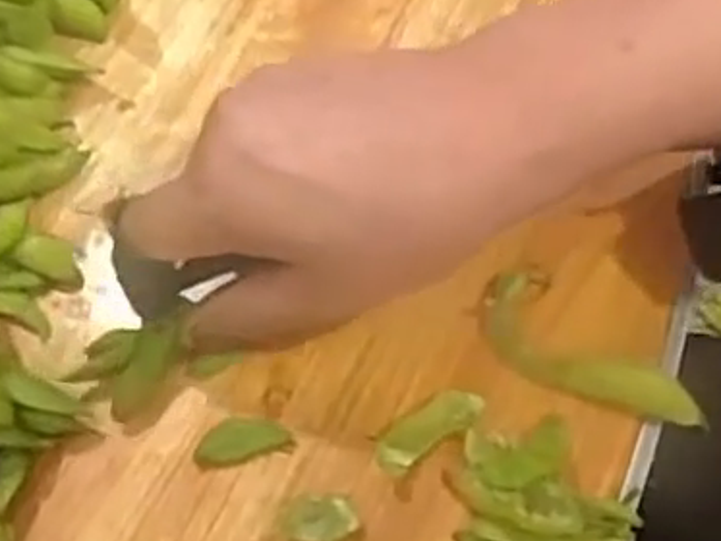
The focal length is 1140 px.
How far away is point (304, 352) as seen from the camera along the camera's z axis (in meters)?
0.373

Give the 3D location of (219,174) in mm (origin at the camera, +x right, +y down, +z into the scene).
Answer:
(-39, -27, 319)

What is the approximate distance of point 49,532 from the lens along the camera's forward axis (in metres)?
0.354

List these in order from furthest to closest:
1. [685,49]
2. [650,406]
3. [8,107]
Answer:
[8,107]
[650,406]
[685,49]

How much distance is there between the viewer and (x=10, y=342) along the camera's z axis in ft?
1.260

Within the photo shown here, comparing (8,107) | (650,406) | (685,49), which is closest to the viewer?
(685,49)

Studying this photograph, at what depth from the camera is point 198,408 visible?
36.8 centimetres

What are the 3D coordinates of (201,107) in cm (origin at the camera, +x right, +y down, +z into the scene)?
(-5.8, -6.0, 42.3)

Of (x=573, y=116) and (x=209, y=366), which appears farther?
(x=209, y=366)

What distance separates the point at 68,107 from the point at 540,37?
0.626 feet

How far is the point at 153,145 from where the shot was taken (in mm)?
416

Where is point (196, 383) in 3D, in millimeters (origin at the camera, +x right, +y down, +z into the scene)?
(-53, 36, 371)

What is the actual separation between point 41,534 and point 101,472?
2.5 centimetres

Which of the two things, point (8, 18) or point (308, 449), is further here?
point (8, 18)

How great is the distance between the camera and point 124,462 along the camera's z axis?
364 mm

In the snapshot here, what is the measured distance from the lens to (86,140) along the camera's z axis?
0.425 metres

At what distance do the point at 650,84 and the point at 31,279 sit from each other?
215mm

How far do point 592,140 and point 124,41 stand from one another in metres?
0.208

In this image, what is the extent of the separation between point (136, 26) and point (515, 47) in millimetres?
179

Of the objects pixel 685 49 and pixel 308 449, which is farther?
pixel 308 449

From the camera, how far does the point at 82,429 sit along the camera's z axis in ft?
1.199

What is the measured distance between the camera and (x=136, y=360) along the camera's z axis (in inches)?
14.67
